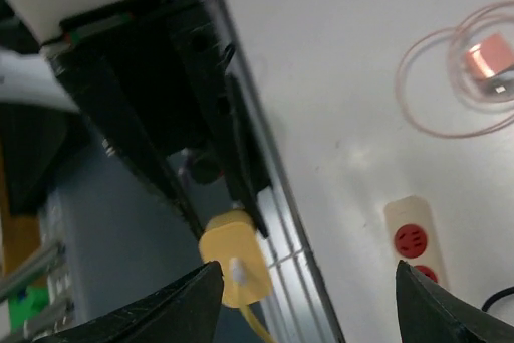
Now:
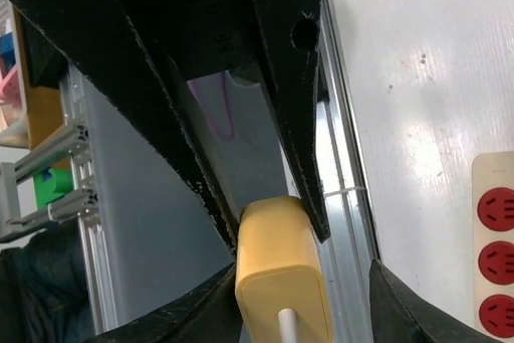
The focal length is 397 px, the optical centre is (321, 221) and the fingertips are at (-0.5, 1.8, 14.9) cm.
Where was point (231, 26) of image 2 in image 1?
[187, 119]
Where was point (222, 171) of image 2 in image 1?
[192, 200]
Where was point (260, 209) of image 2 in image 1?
[217, 216]
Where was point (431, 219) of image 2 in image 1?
[366, 262]
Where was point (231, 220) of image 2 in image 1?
[199, 227]
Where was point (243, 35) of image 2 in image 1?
[195, 121]
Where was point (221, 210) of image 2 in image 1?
[193, 220]
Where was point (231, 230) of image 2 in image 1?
[199, 231]
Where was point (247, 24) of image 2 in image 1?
[194, 110]
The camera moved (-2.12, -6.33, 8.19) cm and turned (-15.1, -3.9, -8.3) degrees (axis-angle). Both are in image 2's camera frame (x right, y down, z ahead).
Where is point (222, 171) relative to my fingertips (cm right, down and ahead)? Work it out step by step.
Same point in image 1: (192, 200)
Lens distortion: small
Corrected for the turn = (192, 200) rotated by (15.1, 3.9, 8.3) degrees = (227, 75)
Shift in y = 75 - 171 = -96 px
Pixels from centre = 75 - 221 = -146 px
Depth = (focal length · move down - pixels from centre · move ahead) / shift = (397 · (-6.33) - (-146) · 8.19) / (-96) = (-2513.01 - (-1195.74)) / (-96) = -1317.27 / (-96) = 13.7 cm
Right of the camera = (x - centre x) · depth / focal length = (222 - 321) · 13.7 / 397 = -3.4 cm
Down from the camera = (y - centre y) · depth / focal length = (171 - 221) · 13.7 / 397 = -1.7 cm
From the fingertips = (right, down, depth) - fingertips = (-3.4, -1.7, 13.7) - (-0.5, 1.8, 14.9) = (-2.9, -3.5, -1.2) cm
Would the fingertips close on that exact spot? no
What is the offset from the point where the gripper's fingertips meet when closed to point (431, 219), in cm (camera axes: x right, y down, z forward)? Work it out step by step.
Same point in image 1: (366, 262)
Lens distortion: small
Corrected for the turn = (366, 262) rotated by (15.1, 3.9, 8.3) degrees = (395, 165)
Shift in y = 165 - 219 = -54 px
Pixels from centre = 165 - 221 = -56 px
Depth = (focal length · move down - pixels from centre · move ahead) / shift = (397 · (-6.33) - (-56) · 8.19) / (-54) = (-2513.01 - (-458.64)) / (-54) = -2054.37 / (-54) = 38.0 cm
Right of the camera = (x - centre x) · depth / focal length = (431 - 321) · 38.0 / 397 = 10.5 cm
Down from the camera = (y - centre y) · depth / focal length = (219 - 221) · 38.0 / 397 = -0.2 cm
From the fingertips = (right, down, depth) - fingertips = (10.5, -0.2, 38.0) - (-0.5, 1.8, 14.9) = (11.0, -2.0, 23.1) cm
Would the fingertips close on that exact spot? no
